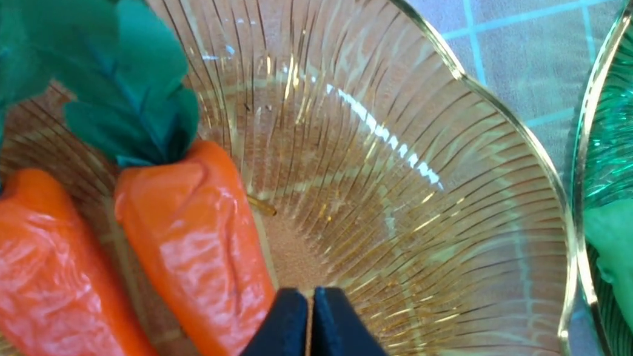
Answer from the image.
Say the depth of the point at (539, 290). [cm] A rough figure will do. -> roughly 18 cm
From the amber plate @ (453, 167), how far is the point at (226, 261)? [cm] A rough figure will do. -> roughly 8 cm
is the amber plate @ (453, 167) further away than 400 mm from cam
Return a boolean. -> false
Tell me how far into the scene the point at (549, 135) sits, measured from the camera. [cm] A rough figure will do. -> roughly 21 cm
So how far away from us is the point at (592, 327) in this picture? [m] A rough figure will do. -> roughly 0.20 m
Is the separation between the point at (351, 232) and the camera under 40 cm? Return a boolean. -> true
